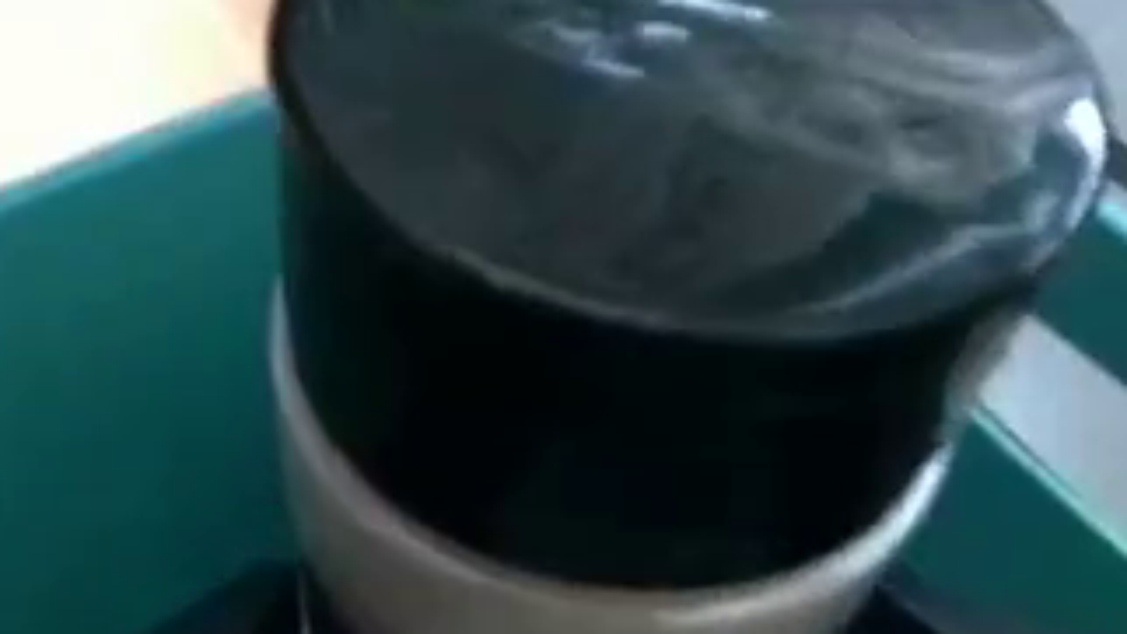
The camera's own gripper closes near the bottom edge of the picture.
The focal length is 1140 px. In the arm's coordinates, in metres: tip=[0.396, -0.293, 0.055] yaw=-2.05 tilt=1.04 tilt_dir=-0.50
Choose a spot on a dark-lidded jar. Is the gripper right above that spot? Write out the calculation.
Dark-lidded jar: pixel (642, 324)
Where the gripper would land: (551, 621)
Gap right in the picture ≈ -0.004 m
Gap up in the picture ≈ -0.017 m (measured in the arm's xy plane; from this camera angle, the point appears above the landing spot)
Picture right, in the arm's axes = (cos(yaw), sin(yaw)) = (cos(-2.05), sin(-2.05)) = (-0.461, -0.887)
Picture up, in the arm's axes = (-sin(yaw), cos(yaw)) = (0.887, -0.461)
Move = gap right * picture right + gap up * picture up = -0.004 * (-0.461, -0.887) + (-0.017) * (0.887, -0.461) = (-0.013, 0.011) m
Target = tip + move = (0.396, -0.293) + (-0.013, 0.011) = (0.383, -0.282) m
Length of the move = sqrt((-0.013)^2 + 0.011^2) = 0.017 m
Lined up (within 0.02 m)? 0.017 < 0.02, so yes
